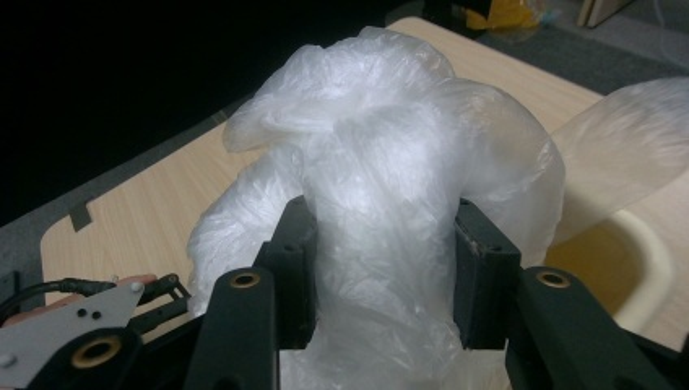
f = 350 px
Is the bag @ column 382, row 155 more distant from the camera than 40 mm? True or false?

True.

Is point column 181, row 108 more distant from the camera than 600 mm? True or false?

True.

Is point column 134, row 161 more distant from the camera than 2000 mm? True or false?

False.

Is point column 130, row 197 more distant from the camera than 800 mm? True or false?

False.

Is point column 355, row 169 more distant from the camera than 58 mm? True or false?

True.

Is point column 657, row 67 more distant from the camera than 600 mm? True or false?

True.

